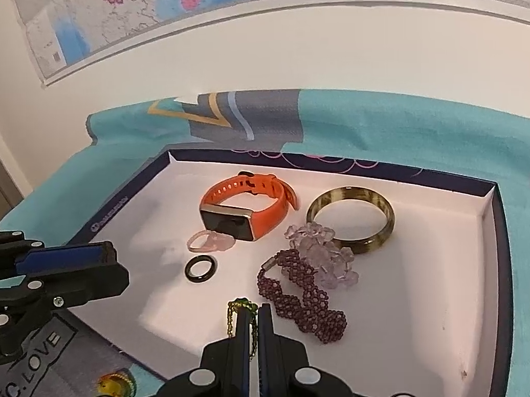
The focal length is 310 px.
The estimated width of the orange watch seen at [241, 223] is 6.8 cm.
The range from the camera to the orange watch seen at [241, 223] is 21.1 cm.
